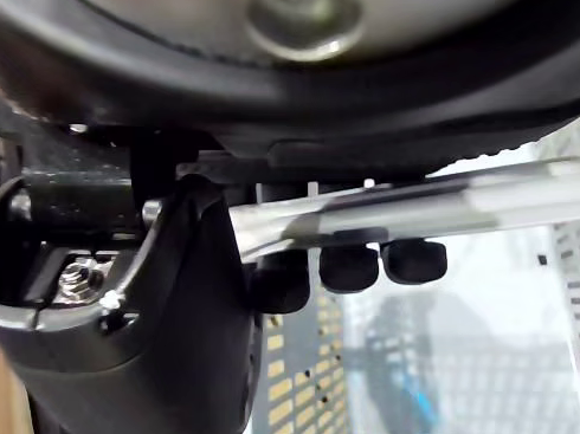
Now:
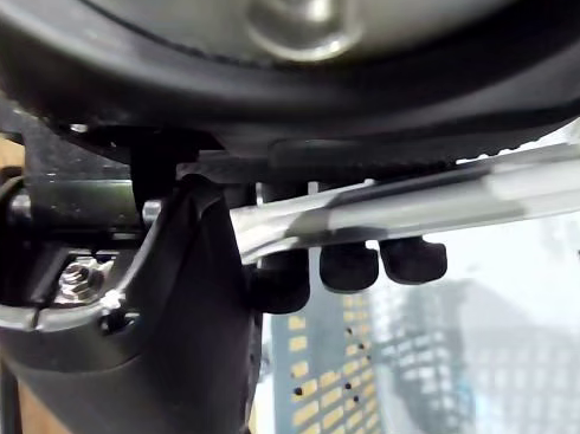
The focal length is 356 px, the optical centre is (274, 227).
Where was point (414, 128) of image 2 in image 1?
on the gripper
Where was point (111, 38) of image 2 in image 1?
moved
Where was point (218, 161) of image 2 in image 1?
on the gripper
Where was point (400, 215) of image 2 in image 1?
moved
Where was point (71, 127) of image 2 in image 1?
on the gripper
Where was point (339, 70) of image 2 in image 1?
on the gripper
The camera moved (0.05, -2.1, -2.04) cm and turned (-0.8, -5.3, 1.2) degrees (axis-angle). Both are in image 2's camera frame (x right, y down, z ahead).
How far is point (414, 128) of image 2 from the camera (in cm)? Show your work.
Match in image 1: it moves with the camera, so can't triangulate
Depth ≈ 5.4 cm
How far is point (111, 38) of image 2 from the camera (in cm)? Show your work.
Match in image 1: it moved, so can't triangulate
Depth ≈ 4.5 cm
